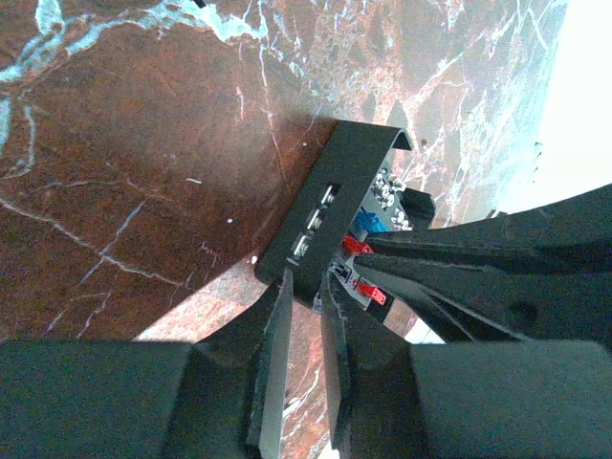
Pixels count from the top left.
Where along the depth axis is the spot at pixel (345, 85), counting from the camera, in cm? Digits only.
17.3

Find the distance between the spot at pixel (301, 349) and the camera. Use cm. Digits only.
21.6

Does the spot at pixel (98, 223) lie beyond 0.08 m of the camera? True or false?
True.

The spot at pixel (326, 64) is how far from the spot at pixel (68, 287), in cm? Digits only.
12.7

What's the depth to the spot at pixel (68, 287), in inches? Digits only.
4.1

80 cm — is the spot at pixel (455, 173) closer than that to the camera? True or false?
True.

